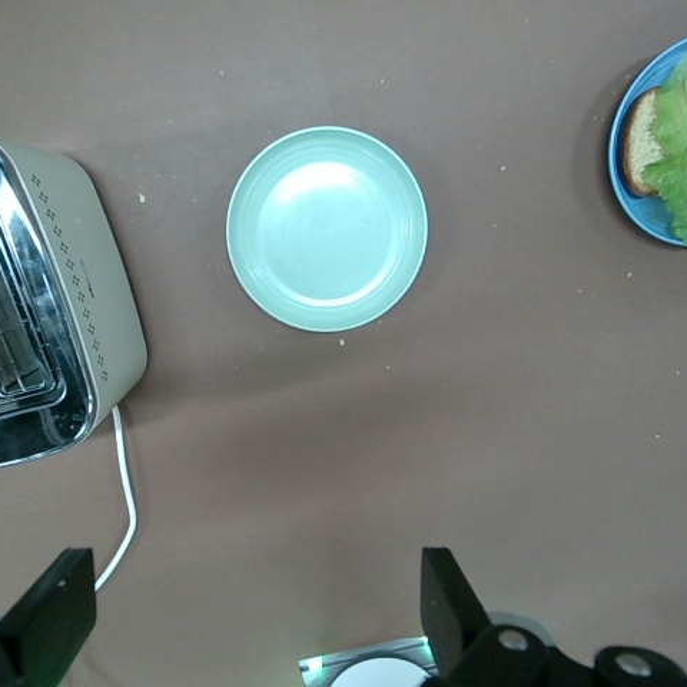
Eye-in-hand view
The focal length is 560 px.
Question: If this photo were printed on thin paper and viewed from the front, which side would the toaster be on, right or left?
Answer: Left.

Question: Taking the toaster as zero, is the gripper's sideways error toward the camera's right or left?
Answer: Right.

